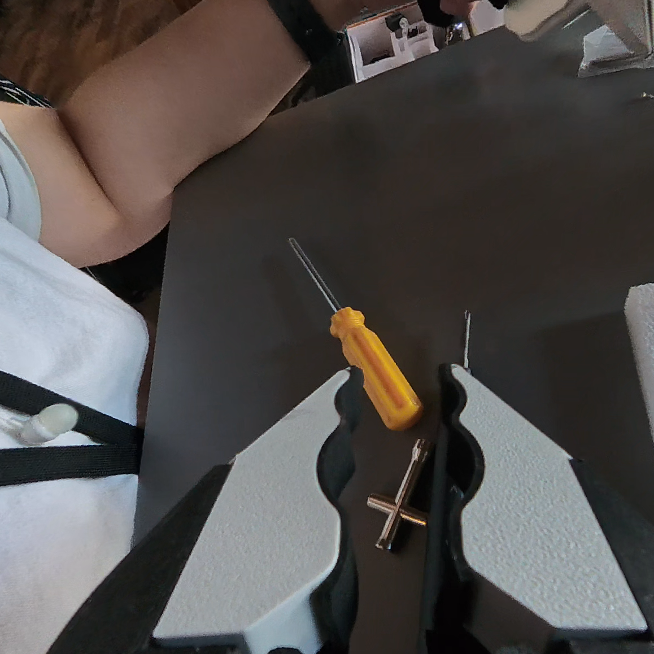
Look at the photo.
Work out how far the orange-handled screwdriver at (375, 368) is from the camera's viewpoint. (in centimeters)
I'd say 19.5 centimeters.

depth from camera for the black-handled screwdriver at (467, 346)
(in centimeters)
About 19.7 centimeters from the camera.

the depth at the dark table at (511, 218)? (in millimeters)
It's roughly 237 millimeters from the lens.

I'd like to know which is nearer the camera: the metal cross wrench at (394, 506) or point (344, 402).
Point (344, 402) is nearer the lens.

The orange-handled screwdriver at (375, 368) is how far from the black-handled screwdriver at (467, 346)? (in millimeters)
43 millimeters

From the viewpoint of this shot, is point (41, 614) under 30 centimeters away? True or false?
true

